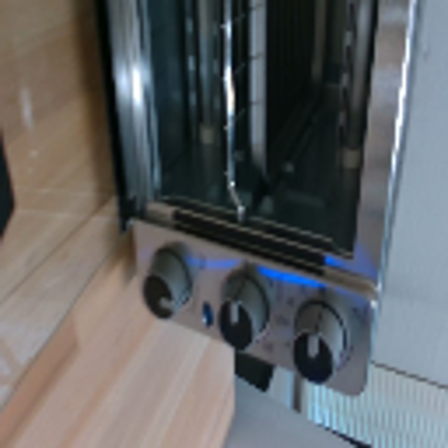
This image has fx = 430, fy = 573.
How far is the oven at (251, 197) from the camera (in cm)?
32.3
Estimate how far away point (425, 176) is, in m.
0.811
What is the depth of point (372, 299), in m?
0.297
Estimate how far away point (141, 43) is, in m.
0.324
